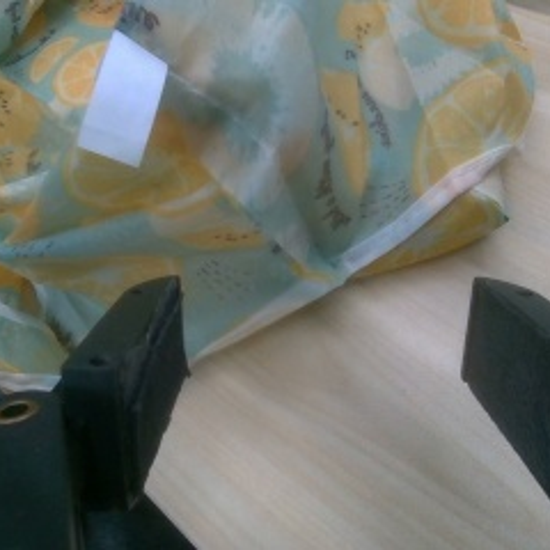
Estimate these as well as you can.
the white label is the destination; in depth from the camera, the cloth at (344,104) goes closer
The white label lies, in relation to the cloth at (344,104), on the left side of it in the image.
